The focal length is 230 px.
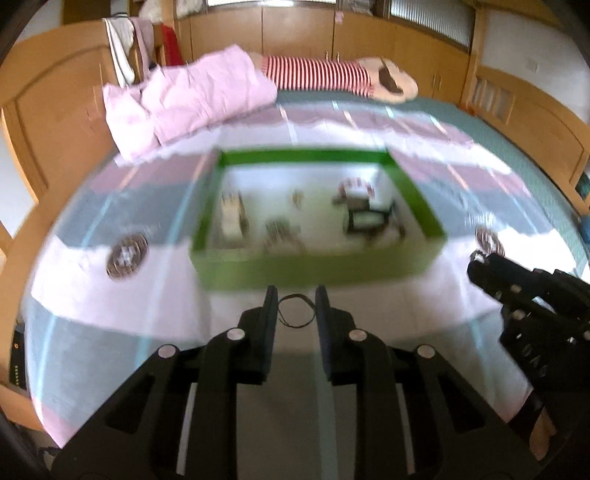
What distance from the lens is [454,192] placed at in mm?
377

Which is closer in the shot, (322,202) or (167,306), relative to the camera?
(167,306)

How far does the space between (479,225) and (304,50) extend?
117.3 centimetres

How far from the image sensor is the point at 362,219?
324mm

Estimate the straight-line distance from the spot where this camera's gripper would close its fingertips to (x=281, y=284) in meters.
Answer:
0.107

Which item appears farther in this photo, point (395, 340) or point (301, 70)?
point (301, 70)

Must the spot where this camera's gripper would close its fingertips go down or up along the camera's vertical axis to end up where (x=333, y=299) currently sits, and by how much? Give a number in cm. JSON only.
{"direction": "down", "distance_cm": 3.8}

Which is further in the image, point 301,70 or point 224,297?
point 301,70

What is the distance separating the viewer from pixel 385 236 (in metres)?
0.304

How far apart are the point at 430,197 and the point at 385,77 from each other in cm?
81.9

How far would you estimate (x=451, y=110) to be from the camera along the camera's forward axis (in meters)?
0.991

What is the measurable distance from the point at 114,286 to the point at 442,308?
434 mm

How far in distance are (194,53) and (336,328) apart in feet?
4.475

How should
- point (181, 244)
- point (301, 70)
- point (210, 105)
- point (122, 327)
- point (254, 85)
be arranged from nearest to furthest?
1. point (122, 327)
2. point (181, 244)
3. point (210, 105)
4. point (254, 85)
5. point (301, 70)

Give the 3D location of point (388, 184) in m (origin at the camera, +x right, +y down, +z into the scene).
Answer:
(0.156, -0.083, 0.348)

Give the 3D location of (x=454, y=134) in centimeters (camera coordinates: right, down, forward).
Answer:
(60.1, -37.3, 63.5)

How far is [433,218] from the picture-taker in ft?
0.781

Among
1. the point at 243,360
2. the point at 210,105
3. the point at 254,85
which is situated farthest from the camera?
the point at 254,85

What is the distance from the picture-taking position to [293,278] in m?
0.228

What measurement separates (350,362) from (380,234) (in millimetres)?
264

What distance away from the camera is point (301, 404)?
16.6 cm

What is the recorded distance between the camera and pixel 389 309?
233 mm

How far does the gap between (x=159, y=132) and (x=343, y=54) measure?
1082 millimetres

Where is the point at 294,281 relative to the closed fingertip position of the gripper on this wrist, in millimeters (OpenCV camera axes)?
(0, 14, 102)

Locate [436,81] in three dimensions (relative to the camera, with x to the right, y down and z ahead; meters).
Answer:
(0.961, -1.036, 1.054)

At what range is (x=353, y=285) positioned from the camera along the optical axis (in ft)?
0.833

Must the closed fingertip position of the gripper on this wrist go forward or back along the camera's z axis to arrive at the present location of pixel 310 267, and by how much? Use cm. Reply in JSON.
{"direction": "forward", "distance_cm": 8.4}
